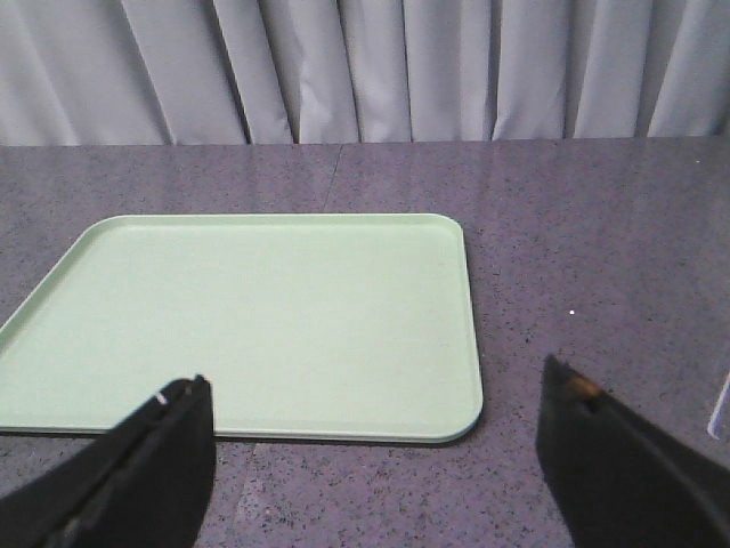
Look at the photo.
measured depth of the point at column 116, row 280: 20 inches
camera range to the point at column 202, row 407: 4 inches
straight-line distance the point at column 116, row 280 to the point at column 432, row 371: 12 inches
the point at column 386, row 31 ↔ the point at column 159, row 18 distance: 10 inches
